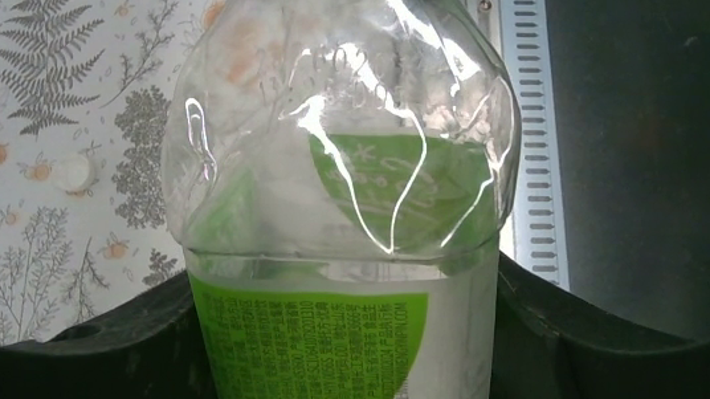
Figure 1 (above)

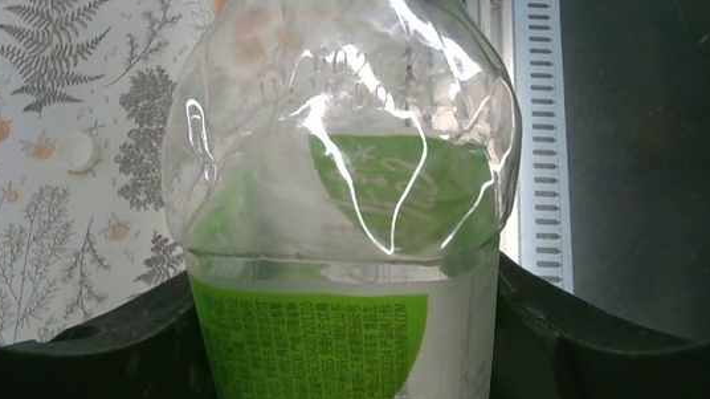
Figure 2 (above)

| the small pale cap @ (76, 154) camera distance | 16.4 inches. |
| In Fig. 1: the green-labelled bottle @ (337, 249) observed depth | 2.7 inches. |
